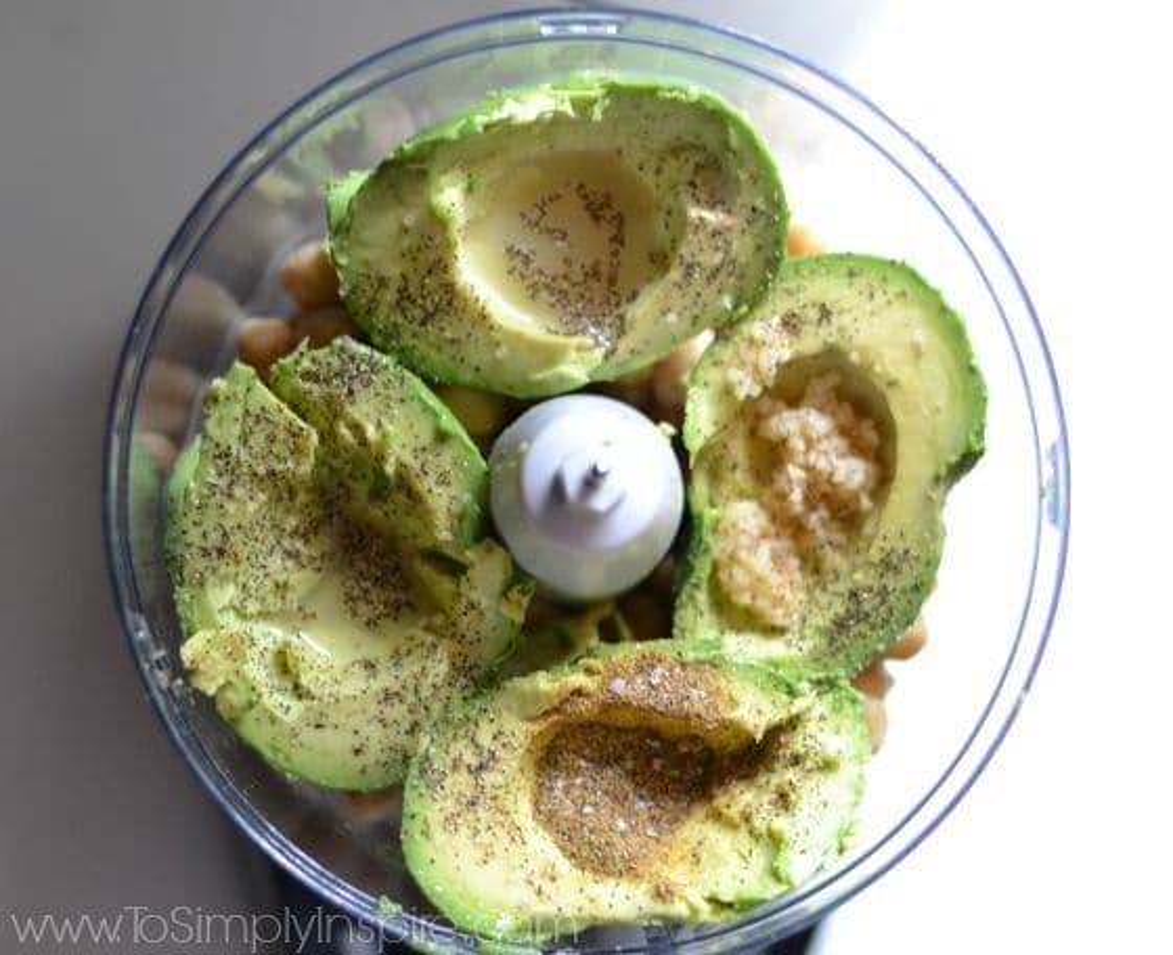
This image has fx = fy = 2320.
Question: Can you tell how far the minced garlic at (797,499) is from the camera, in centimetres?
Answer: 45.0 cm.

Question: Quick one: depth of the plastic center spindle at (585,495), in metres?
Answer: 0.426 m.

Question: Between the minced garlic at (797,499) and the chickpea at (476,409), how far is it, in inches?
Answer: 2.6 in.

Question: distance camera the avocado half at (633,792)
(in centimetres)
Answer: 44.4 cm.

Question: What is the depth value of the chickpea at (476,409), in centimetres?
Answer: 45.3 cm.

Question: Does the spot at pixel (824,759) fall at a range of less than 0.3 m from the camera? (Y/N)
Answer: N.

